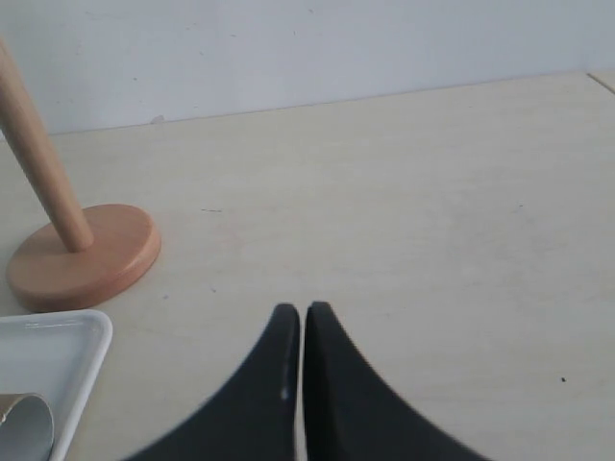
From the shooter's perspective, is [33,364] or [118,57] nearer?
[33,364]

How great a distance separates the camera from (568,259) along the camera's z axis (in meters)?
0.361

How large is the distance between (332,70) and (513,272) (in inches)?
14.77

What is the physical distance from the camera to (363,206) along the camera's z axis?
452 millimetres

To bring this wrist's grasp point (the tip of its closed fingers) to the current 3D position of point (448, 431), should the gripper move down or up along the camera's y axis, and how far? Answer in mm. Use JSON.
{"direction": "down", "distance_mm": 92}

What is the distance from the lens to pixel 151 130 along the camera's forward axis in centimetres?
66.1

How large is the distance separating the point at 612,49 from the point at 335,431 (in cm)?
71.3

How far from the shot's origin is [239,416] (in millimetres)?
69

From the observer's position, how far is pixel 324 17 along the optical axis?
1.924 ft

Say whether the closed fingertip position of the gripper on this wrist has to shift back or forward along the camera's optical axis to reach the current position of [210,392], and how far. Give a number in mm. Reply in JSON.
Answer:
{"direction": "forward", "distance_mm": 188}

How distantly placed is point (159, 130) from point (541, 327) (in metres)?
0.529

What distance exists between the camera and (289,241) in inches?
16.61

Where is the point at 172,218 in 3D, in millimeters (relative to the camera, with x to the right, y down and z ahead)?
(-134, 8, 475)

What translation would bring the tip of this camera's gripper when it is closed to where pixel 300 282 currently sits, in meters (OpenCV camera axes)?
(-0.004, 0.026, 0.258)

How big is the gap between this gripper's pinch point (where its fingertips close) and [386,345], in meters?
0.214

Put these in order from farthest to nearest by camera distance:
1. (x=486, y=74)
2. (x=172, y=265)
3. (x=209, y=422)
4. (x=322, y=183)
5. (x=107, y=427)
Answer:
(x=486, y=74) → (x=322, y=183) → (x=172, y=265) → (x=107, y=427) → (x=209, y=422)

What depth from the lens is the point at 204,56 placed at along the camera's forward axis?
61.4cm

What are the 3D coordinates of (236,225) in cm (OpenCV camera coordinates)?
(-6.6, 1.4, 45.2)

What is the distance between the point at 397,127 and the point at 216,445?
54.4 centimetres

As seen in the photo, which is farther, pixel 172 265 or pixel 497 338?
pixel 172 265

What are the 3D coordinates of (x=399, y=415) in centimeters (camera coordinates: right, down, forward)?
(1.4, 3.0, 7.1)

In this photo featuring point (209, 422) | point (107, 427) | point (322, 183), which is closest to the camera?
point (209, 422)

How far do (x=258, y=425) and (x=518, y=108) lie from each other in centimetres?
59.0

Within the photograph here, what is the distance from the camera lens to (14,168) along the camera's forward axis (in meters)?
0.618

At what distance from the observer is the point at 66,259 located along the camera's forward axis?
407 mm

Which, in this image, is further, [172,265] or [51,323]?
[172,265]

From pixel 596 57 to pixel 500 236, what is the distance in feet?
1.261
